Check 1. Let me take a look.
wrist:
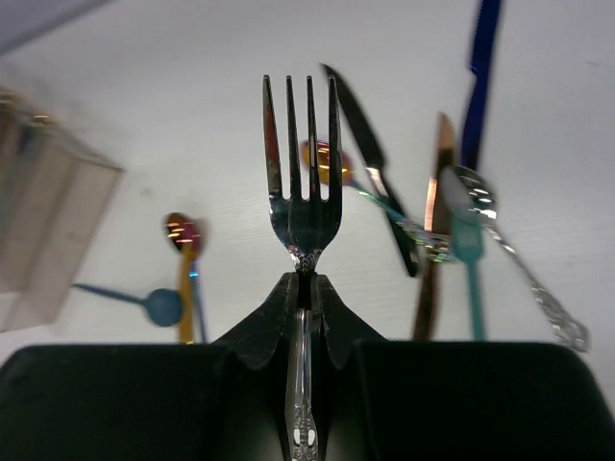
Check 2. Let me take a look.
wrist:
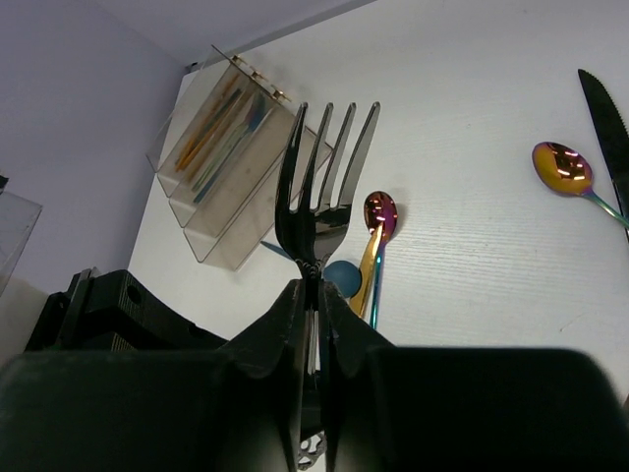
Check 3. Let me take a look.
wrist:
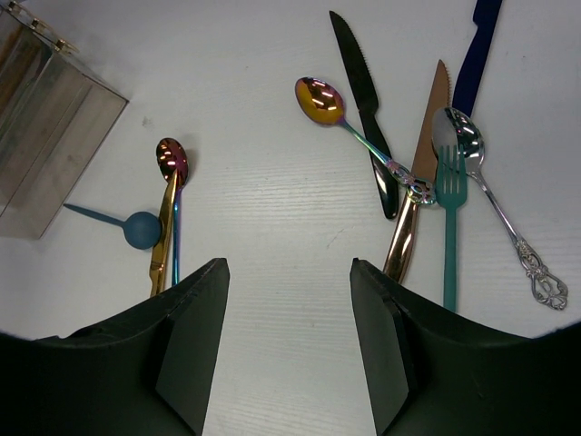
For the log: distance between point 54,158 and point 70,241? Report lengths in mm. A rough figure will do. Looks like 122mm.
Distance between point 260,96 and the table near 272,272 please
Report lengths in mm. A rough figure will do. 179mm or so.
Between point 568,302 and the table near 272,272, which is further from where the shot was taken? The table near 272,272 is more distant.
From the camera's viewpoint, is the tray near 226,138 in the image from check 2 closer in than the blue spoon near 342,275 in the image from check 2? no
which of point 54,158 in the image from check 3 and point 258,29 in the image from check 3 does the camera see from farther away I think point 54,158 in the image from check 3.
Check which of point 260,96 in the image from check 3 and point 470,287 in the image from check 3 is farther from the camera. Point 260,96 in the image from check 3.
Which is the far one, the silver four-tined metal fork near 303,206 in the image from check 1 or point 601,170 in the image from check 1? Point 601,170 in the image from check 1.
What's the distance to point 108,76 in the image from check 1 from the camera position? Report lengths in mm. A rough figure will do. Its depth is about 472mm.
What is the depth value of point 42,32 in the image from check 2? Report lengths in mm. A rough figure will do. It's roughly 643mm from the lens.
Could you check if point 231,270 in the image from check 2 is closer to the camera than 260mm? no
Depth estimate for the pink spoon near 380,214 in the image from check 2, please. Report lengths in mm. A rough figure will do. The camera is 403mm from the pink spoon near 380,214 in the image from check 2.
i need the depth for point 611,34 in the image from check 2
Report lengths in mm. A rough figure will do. Its depth is about 336mm.
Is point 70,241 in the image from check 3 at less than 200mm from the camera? no
